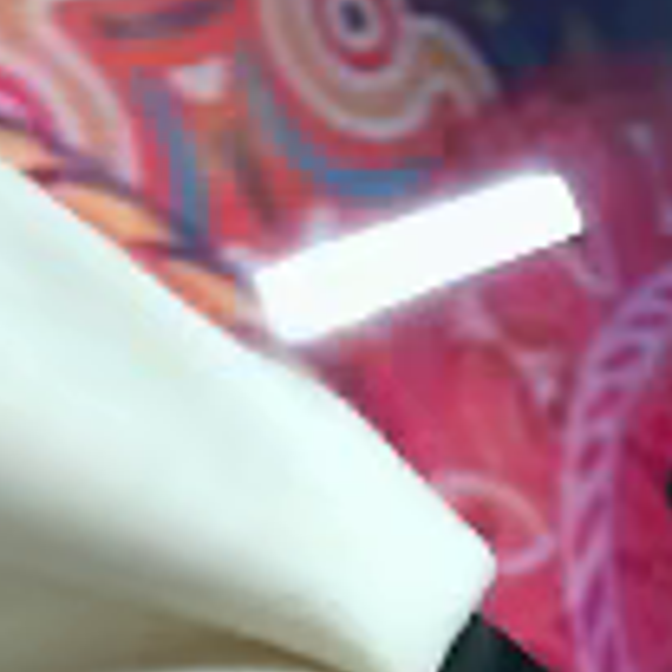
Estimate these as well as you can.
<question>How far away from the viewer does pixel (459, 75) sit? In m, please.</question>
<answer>0.905 meters.</answer>
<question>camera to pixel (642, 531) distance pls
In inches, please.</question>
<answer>34.2 inches.</answer>
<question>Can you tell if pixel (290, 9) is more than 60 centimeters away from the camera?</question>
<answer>Yes.</answer>
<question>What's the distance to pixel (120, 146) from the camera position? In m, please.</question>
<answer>0.718 meters.</answer>
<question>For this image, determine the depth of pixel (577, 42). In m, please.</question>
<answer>0.992 meters.</answer>
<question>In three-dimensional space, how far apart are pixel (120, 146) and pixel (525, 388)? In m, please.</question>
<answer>0.266 meters.</answer>
